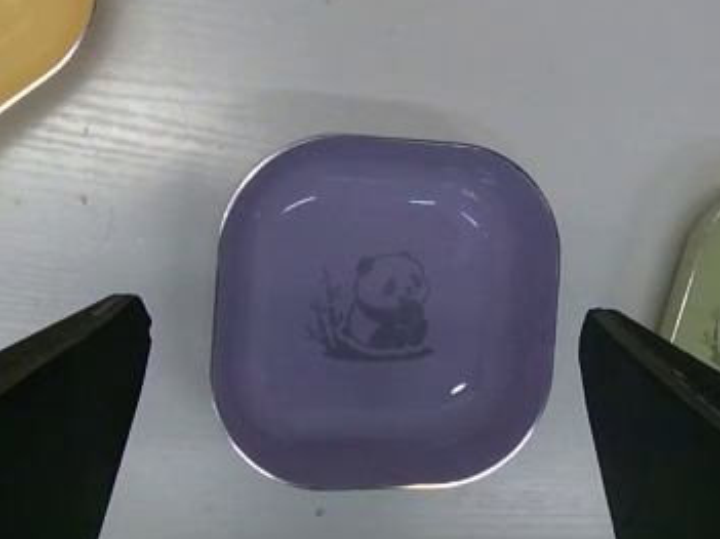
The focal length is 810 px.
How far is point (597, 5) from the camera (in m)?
0.378
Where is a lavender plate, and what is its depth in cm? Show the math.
Position in the image: (388, 267)
Endpoints: (375, 486), (396, 140)
Apparent span = sqrt((396 - 375)^2 + (486 - 140)^2) = 347 px
Physical span: about 14.6 cm
Distance from the camera = focal length * physical span / apparent span = 810 * 14.6 / 347 = 34.1 cm
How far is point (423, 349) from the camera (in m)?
0.362
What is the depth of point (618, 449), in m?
0.125
